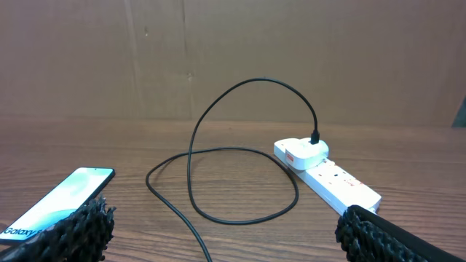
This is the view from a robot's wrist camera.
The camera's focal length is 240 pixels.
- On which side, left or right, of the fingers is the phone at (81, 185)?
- left
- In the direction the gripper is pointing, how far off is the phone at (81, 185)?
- 9.5 in
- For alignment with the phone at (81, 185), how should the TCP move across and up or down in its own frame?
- 9.8 in to the left / 6.8 in down
